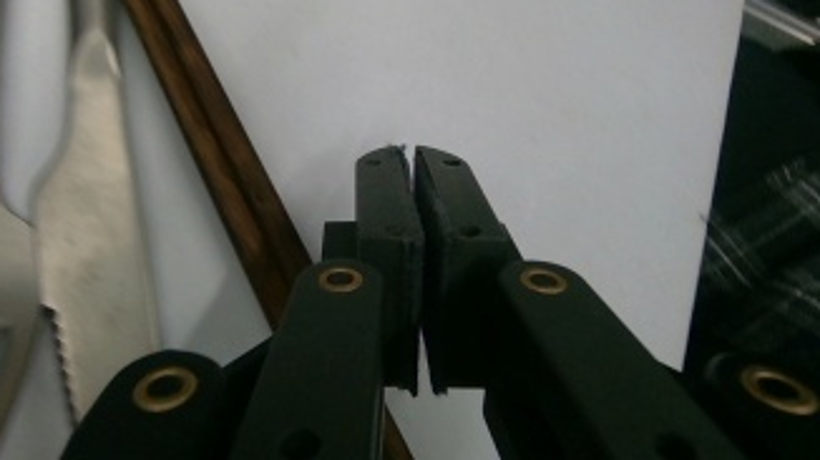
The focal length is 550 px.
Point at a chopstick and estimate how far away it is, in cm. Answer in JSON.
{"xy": [267, 247], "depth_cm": 11.4}
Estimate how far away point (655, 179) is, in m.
0.148
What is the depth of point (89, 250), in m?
0.114
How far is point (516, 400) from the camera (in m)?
0.064
